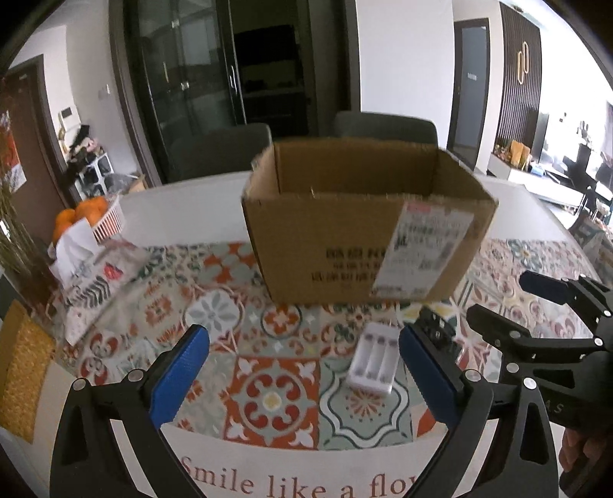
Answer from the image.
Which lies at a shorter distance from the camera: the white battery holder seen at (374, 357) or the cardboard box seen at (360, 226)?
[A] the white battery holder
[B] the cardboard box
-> B
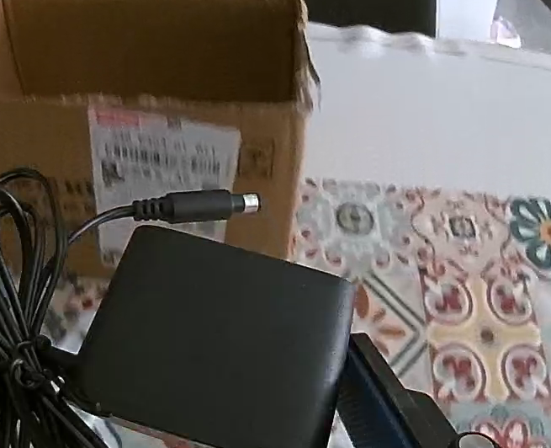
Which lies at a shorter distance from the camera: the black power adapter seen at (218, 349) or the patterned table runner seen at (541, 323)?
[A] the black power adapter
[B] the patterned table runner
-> A
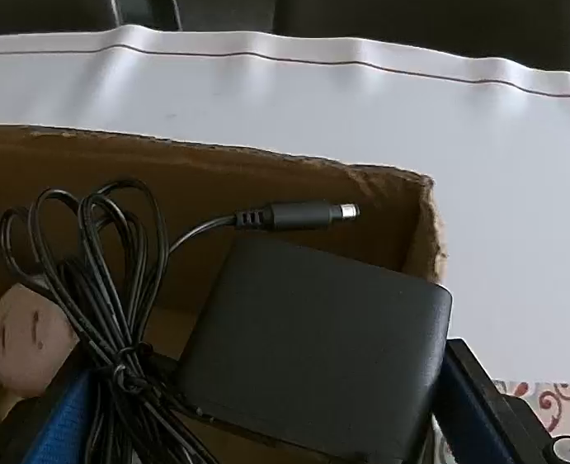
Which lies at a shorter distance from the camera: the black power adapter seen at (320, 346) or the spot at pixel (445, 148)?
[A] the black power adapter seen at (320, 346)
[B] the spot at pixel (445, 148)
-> A
